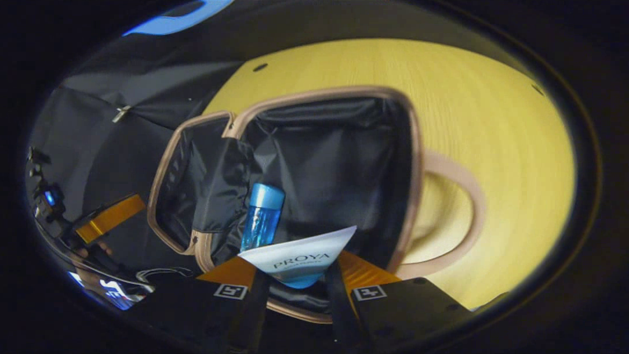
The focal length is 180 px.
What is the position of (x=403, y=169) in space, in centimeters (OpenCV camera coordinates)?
(8.8, -1.1, 15.6)

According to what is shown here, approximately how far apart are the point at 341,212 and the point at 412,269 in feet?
0.417

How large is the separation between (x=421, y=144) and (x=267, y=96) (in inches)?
14.84

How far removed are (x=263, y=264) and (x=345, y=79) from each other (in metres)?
0.352

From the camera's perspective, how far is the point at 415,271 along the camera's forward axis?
15.2 centimetres

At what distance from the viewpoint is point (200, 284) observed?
6.0 centimetres

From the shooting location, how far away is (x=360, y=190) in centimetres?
20.0

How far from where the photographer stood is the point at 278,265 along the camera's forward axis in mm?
95

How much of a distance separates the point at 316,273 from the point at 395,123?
189 mm

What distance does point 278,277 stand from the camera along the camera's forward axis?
0.101m

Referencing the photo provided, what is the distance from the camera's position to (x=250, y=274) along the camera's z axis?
89 millimetres

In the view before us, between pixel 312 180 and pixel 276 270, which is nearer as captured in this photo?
pixel 276 270

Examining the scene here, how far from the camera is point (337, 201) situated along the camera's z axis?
0.209 metres

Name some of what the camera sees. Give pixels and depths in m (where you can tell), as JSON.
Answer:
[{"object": "pale tube", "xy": [300, 259]}, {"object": "wooden table", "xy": [504, 119]}, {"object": "blue bottle", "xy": [262, 217]}, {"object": "suitcase", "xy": [414, 142], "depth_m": 0.138}]

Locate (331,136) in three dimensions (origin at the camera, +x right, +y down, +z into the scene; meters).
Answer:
(0.023, -0.060, 0.226)

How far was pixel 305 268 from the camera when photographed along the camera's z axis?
3.98 inches

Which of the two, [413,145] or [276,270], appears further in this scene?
[413,145]

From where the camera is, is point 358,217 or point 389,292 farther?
point 358,217
